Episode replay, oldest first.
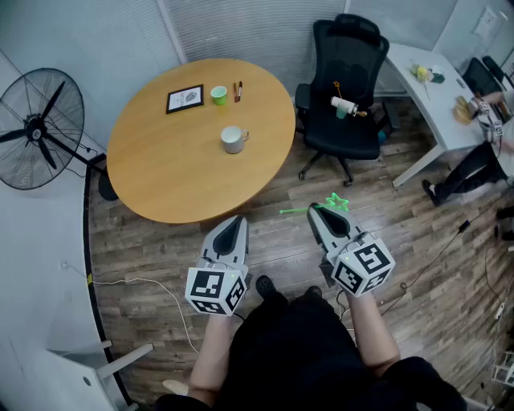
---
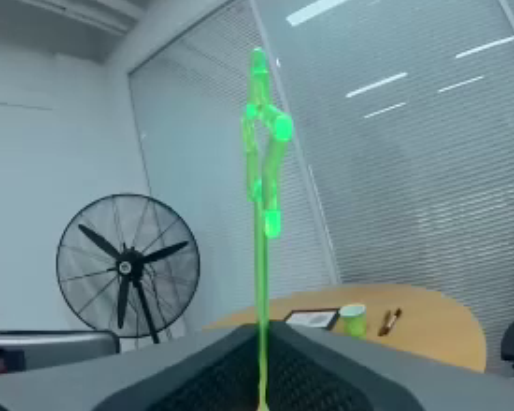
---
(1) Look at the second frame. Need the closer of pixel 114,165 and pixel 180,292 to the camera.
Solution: Pixel 180,292
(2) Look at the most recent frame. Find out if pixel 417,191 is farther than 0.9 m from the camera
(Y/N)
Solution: Y
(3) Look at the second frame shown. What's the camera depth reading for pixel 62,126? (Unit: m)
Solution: Around 1.62 m
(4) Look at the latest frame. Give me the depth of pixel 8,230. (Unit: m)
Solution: Around 1.26 m
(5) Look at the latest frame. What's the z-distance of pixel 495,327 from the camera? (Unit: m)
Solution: Around 0.97 m
